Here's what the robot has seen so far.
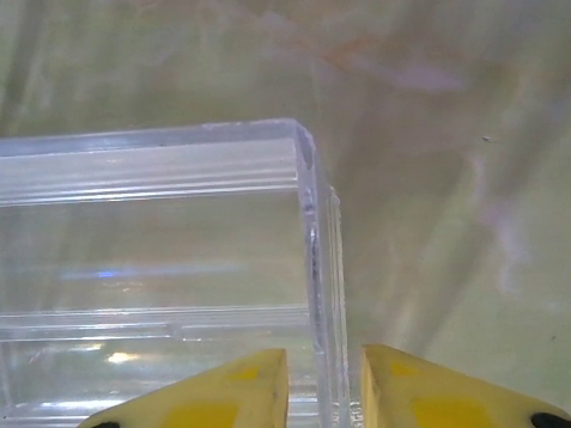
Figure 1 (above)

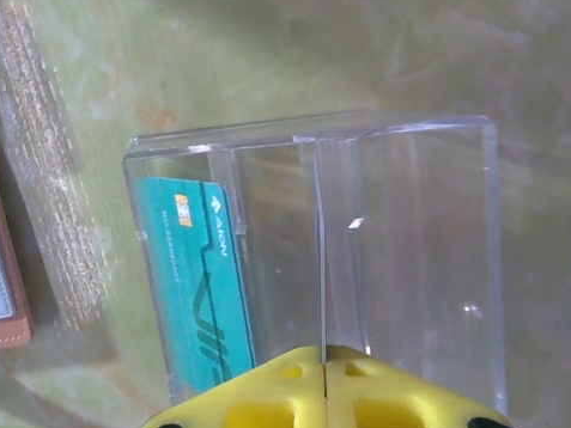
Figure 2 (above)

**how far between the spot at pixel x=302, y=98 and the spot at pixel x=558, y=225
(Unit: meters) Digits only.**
0.110

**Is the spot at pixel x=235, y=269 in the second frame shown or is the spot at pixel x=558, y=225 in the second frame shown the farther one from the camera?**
spot at pixel x=558, y=225 in the second frame shown

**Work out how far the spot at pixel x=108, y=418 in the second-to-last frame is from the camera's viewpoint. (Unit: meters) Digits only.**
0.068

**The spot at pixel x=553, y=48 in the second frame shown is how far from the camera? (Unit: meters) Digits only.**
0.158

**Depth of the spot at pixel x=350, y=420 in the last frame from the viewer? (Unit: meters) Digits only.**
0.065

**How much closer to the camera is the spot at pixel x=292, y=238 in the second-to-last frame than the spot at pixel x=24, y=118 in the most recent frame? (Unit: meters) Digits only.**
0.051

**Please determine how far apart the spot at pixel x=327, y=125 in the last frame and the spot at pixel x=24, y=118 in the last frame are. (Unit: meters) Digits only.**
0.117

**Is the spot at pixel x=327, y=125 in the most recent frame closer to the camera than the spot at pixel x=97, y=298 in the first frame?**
no

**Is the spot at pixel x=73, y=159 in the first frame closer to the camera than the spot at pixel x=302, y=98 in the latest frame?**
yes

